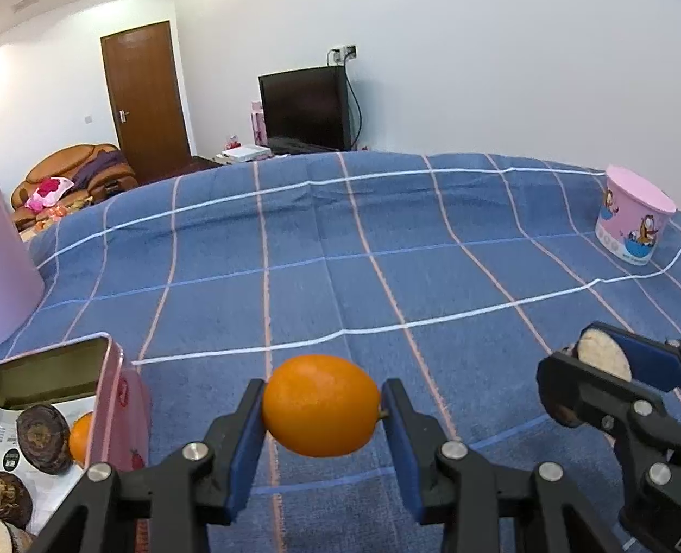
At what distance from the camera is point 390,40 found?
1180mm

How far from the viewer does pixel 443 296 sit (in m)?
0.236

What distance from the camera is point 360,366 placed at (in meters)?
0.186

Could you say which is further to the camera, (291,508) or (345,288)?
(345,288)

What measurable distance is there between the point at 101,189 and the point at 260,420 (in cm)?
320.3

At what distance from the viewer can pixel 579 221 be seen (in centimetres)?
33.6

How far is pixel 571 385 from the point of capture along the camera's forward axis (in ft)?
0.310

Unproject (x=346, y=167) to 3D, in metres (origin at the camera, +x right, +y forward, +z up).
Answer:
(0.006, 0.328, 0.111)

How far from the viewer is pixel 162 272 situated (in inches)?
10.94

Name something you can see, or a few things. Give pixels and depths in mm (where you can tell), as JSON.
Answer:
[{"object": "blue checked tablecloth", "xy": [389, 268], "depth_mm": 268}, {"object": "pink lidded cartoon tub", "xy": [633, 220]}, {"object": "TV", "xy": [304, 109], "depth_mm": 1605}, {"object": "open pink tin", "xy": [108, 367], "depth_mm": 127}, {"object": "orange kumquat", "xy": [321, 404], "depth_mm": 93}]

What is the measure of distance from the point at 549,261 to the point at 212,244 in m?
0.320

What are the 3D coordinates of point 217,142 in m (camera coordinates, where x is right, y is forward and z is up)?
(-1.287, 3.174, 1.457)

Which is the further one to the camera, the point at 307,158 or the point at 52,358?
the point at 307,158

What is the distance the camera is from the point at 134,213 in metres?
0.302

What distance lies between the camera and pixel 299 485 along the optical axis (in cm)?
12.6

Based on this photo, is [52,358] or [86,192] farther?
[86,192]

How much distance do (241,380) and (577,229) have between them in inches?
15.67

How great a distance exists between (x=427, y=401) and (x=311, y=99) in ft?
5.524
